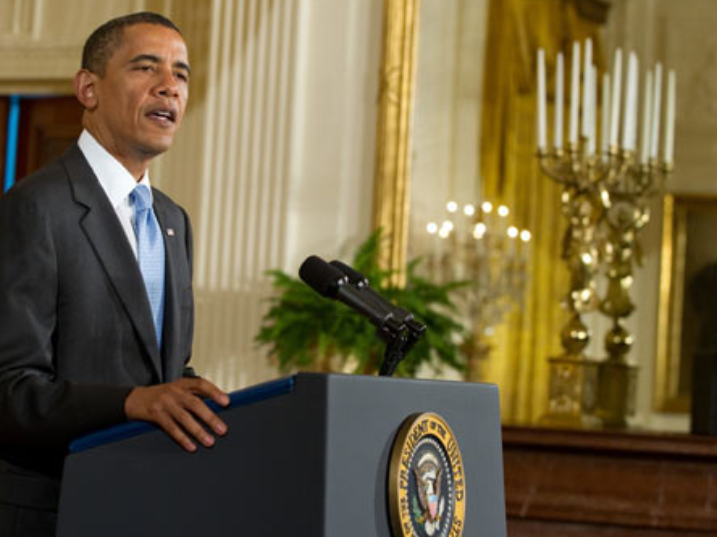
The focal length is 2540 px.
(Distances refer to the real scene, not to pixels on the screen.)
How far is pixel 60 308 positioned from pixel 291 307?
18.0 feet

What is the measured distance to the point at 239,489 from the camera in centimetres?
295

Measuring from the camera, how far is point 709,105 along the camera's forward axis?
936cm

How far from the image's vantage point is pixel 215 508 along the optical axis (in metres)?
2.98

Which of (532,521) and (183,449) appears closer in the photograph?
(183,449)

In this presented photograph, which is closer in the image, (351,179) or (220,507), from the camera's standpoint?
(220,507)

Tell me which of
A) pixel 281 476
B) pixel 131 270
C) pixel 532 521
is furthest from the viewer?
pixel 532 521

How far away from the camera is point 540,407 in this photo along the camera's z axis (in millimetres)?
9318

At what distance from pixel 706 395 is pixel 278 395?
6.27 m

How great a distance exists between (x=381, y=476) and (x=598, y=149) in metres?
6.47

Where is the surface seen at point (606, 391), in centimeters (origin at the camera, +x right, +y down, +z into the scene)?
(90, 45, 925)

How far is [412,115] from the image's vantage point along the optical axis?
9.46m

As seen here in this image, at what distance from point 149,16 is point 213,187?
5732mm

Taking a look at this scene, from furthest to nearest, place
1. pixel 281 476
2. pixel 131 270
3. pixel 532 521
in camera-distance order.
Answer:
pixel 532 521, pixel 131 270, pixel 281 476

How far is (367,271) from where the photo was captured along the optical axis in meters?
8.98

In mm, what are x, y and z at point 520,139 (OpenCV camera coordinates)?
(617, -491, 9636)

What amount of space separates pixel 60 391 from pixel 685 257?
619 cm

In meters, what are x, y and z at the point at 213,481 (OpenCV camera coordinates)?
(-0.17, 0.25, 2.99)

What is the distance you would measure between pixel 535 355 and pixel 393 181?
32.9 inches

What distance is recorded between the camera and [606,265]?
369 inches

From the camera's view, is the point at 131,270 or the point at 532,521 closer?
the point at 131,270

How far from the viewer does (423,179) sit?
31.4 ft

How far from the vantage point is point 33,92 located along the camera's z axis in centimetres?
1093
